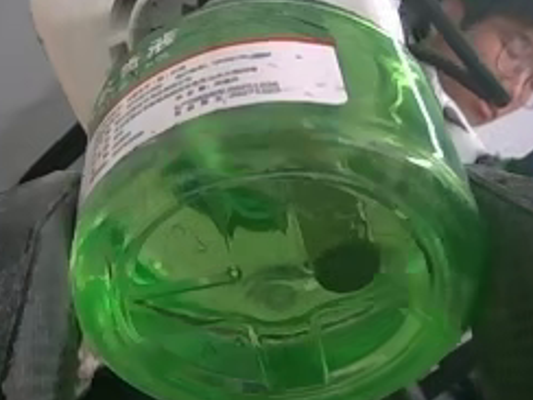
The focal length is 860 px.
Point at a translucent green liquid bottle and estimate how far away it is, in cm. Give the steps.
Pixel: (278, 248)
Edges: (81, 207), (475, 207)
Size in pixels = 475 - 81 = 394 px
Real size ≈ 3.9 cm
Depth = focal length * real size / size in pixels = 860 * 3.9 / 394 = 8.5 cm
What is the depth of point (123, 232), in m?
0.088
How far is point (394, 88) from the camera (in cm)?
9.2
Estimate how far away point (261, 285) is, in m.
0.093
